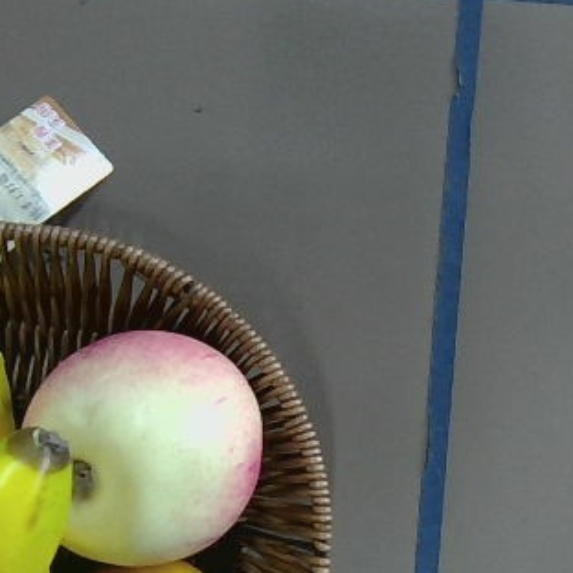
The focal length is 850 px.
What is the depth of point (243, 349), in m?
0.315
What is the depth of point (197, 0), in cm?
35.1
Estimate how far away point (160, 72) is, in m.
0.352
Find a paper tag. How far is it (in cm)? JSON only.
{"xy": [39, 160], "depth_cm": 34.9}
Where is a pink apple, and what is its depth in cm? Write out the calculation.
Position in the image: (157, 414)
Endpoints: (115, 334), (188, 555)
Span in pixels = √((188 - 115)² + (555 - 334)²) = 233 px
True span ≈ 8.0 cm
Distance = focal length · true span / span in pixels = 850 · 8.0 / 233 = 29.2 cm
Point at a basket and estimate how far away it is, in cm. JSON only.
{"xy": [50, 289], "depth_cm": 33.1}
